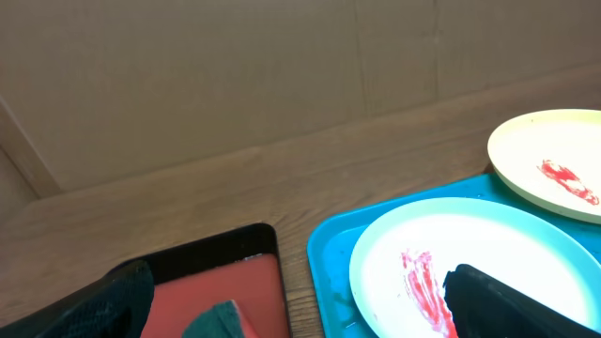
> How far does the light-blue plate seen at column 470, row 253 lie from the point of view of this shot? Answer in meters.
0.282
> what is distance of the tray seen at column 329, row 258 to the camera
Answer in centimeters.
31.7
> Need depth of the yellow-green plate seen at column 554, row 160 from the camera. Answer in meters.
0.350
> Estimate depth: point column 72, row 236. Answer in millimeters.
480
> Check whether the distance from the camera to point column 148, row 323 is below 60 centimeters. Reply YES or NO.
YES
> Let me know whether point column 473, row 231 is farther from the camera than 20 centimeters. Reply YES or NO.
YES
